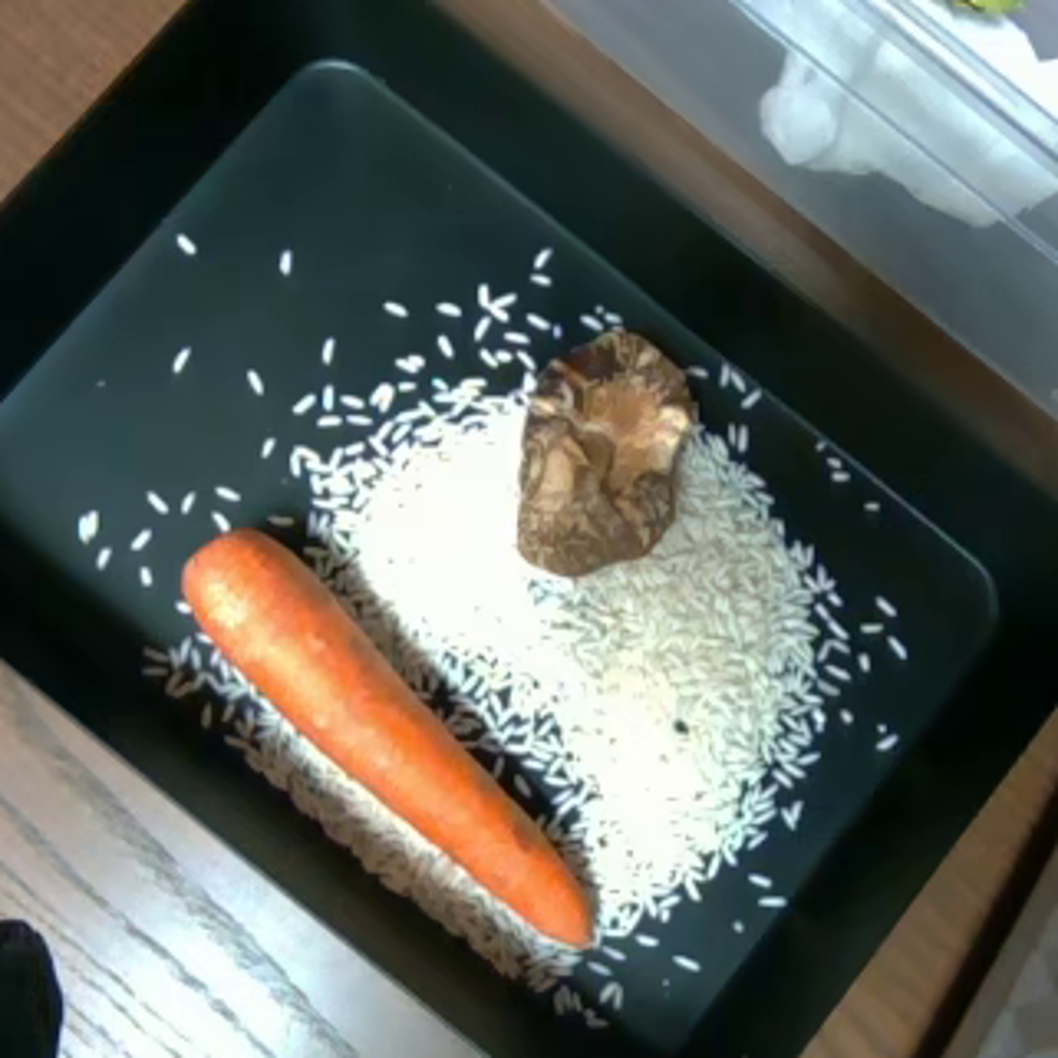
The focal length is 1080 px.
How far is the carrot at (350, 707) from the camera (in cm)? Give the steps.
Real span ≈ 12.9 cm
Edge pixels: (207, 543), (552, 938)
Span in the image = √((552 - 207)² + (938 - 543)²) = 524 px
Distance = focal length · real span / span in the image = 1080 · 12.9 / 524 = 26.6 cm
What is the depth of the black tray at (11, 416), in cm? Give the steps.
Real span ≈ 27.2 cm
Edge pixels: (31, 176), (911, 895)
Span in the image = √((911 - 31)² + (895 - 176)²) = 1136 px
Distance = focal length · real span / span in the image = 1080 · 27.2 / 1136 = 25.9 cm
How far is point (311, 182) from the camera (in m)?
0.294
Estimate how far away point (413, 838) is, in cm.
27.9
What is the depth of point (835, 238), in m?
0.301
